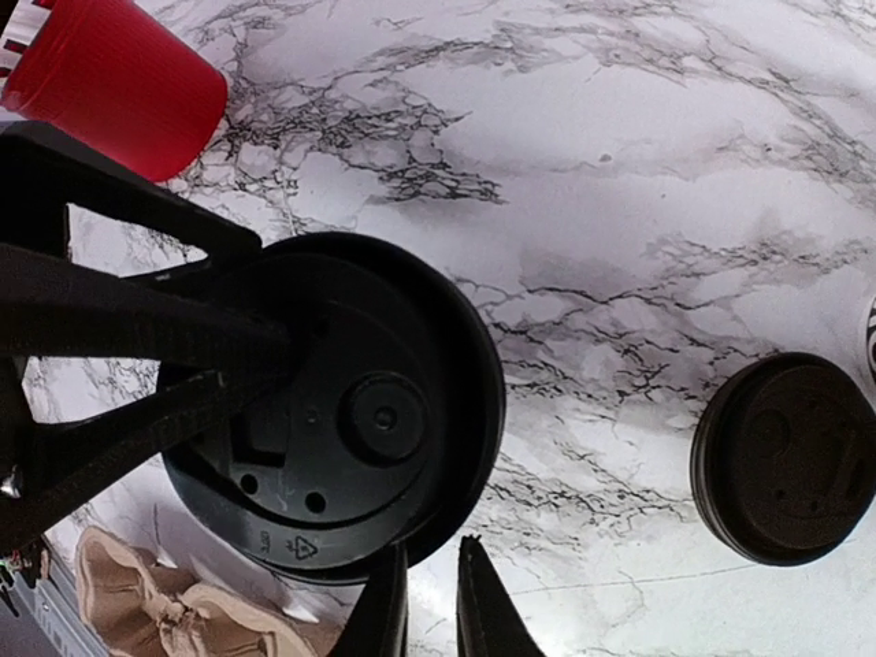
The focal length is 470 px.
- To make the black lid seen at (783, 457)'s bounding box enclose the red cup as well, do you extend it on the right or left side?
- left
- Which is nearer to bumping into the top border of the picture: the black lid or the red cup?
- the red cup
- Moving a pointer rightward across the image, is the red cup reached after the black lid?
- no
